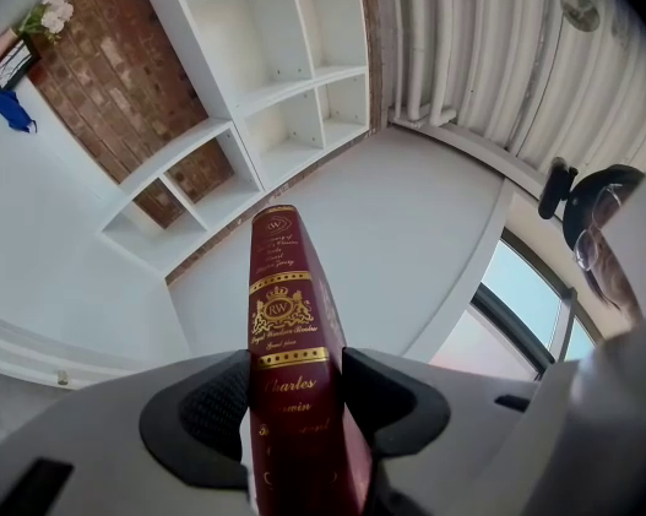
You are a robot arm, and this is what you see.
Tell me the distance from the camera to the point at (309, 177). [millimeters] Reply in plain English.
Depth: 1149 mm.
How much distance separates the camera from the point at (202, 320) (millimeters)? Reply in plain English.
Approximately 747 mm.
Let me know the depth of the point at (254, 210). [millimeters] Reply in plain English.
1010 mm.
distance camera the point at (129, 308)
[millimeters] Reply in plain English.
Roughly 289 mm from the viewpoint.
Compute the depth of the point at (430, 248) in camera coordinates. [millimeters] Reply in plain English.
822 mm, roughly.
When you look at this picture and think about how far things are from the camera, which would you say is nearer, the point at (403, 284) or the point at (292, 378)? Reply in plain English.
The nearer one is the point at (292, 378).
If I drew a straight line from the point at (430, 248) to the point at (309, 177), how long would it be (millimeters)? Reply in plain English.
About 821 mm.
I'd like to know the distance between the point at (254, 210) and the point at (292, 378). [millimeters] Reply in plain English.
I get 1053 mm.
